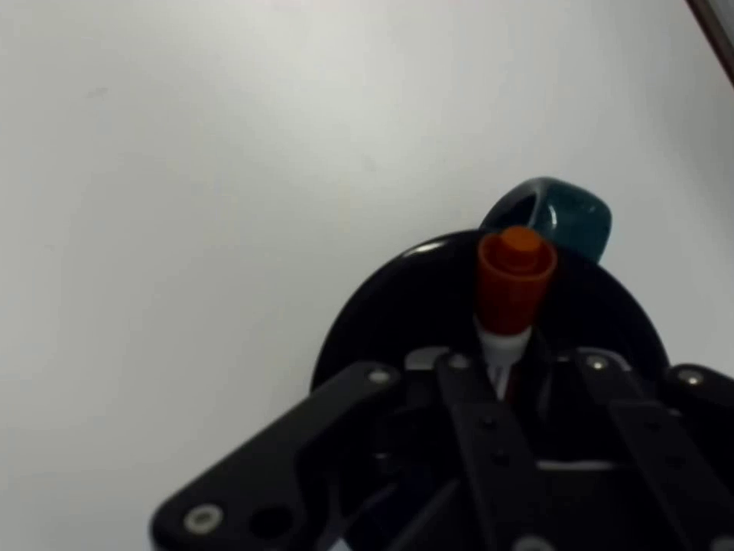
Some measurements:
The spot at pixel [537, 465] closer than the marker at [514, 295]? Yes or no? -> yes
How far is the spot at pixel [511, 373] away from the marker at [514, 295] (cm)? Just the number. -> 2.7
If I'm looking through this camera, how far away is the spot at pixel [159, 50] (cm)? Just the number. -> 23.6
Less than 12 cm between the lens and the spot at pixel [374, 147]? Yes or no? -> no
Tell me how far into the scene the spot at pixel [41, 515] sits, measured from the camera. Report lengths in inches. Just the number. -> 8.5
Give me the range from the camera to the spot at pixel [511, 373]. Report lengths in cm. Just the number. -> 15.3
